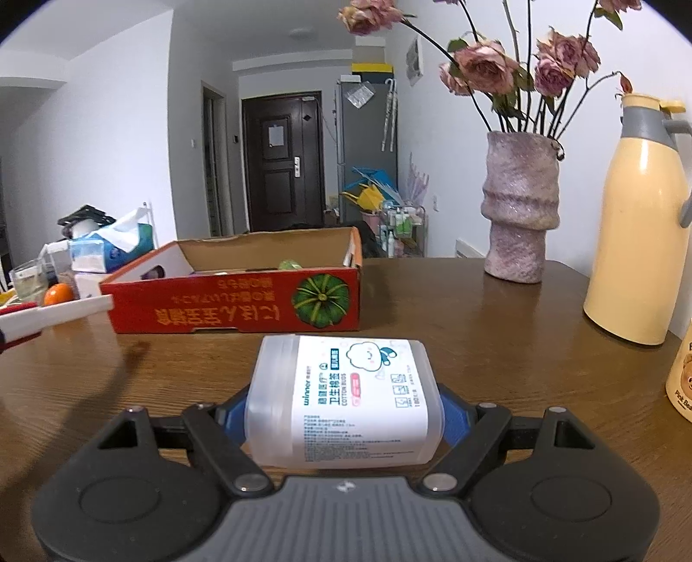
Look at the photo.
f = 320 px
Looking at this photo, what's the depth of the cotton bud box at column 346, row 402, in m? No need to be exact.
0.12 meters
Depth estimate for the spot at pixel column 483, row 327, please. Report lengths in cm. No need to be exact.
34 centimeters
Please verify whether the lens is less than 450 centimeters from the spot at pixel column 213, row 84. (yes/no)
yes
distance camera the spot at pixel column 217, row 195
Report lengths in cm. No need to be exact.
351 centimeters
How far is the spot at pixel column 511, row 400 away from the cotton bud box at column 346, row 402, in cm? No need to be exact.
18 centimeters
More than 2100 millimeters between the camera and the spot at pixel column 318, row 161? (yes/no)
yes
